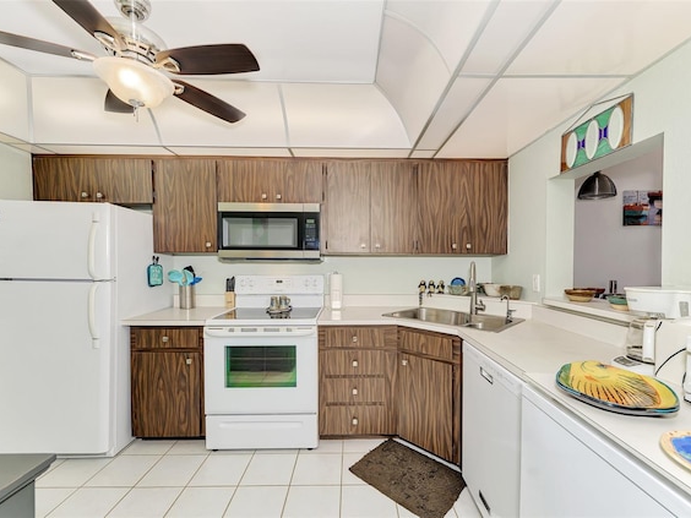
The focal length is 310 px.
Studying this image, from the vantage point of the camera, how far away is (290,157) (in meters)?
2.67

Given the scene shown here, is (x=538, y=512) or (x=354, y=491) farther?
(x=354, y=491)

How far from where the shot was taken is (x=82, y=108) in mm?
2292

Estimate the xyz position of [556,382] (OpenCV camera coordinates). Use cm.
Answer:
(75, 44, 108)

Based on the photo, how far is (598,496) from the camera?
86cm

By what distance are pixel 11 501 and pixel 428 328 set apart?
6.33ft

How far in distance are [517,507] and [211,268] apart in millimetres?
2790

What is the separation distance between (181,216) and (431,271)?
232cm

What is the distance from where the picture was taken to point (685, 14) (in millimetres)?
1118

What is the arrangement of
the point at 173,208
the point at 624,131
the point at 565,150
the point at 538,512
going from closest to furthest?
the point at 538,512
the point at 624,131
the point at 565,150
the point at 173,208

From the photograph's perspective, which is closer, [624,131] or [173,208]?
[624,131]

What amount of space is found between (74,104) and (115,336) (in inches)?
67.2

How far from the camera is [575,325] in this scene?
73.8 inches

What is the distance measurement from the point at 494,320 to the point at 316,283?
1512 millimetres

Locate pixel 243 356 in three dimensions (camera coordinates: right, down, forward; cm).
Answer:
(-74, 71, 225)

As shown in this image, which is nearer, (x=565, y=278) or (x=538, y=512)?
(x=538, y=512)

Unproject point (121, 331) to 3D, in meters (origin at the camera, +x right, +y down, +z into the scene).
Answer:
(-1.59, 0.51, 2.22)

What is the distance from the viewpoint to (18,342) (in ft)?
6.77

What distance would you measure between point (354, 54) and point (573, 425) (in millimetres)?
2086

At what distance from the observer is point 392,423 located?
2.30m

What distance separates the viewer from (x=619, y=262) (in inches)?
121

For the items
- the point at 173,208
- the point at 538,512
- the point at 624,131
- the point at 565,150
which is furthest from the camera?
the point at 173,208

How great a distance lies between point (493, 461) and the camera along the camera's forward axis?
1483mm
